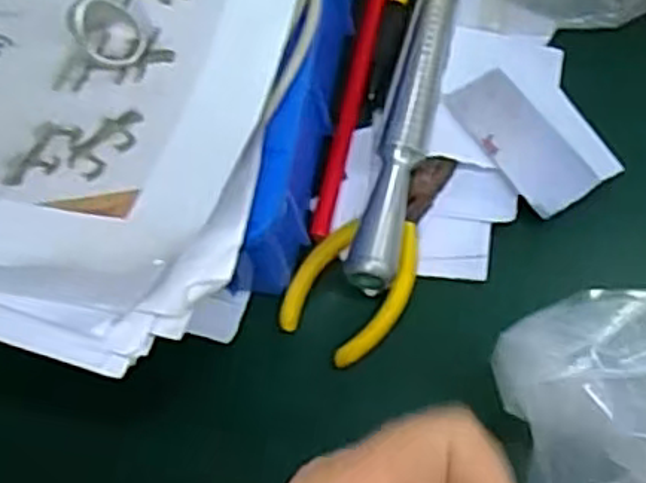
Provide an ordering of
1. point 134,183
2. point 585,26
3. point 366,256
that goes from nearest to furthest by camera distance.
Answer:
point 134,183
point 366,256
point 585,26

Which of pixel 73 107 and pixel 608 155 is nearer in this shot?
pixel 73 107

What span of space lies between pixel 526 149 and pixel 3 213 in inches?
8.46

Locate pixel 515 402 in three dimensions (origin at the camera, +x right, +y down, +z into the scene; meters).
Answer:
(0.069, 0.057, 0.287)

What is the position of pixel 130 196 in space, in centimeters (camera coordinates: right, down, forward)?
(-5.7, -1.3, 26.9)

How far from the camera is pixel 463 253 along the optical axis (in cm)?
36.3

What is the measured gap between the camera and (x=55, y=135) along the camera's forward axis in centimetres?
28.8

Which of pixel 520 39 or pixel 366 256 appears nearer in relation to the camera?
pixel 366 256

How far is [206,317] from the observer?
36.2 centimetres

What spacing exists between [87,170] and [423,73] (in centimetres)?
16.7

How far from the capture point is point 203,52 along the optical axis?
300mm

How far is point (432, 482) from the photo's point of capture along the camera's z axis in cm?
20.1

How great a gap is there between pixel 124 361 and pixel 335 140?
158 millimetres

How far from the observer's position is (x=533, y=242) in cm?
36.4

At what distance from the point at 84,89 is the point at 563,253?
0.20 metres

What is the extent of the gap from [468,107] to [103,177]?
6.98 inches

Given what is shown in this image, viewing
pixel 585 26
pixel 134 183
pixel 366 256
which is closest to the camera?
pixel 134 183

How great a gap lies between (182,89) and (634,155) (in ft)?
0.68

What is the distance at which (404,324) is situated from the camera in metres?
0.36

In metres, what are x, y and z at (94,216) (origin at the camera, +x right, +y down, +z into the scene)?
(-0.067, -0.006, 0.266)

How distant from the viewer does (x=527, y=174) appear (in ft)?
1.20

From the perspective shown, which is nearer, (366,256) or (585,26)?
(366,256)

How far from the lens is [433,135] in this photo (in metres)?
0.37
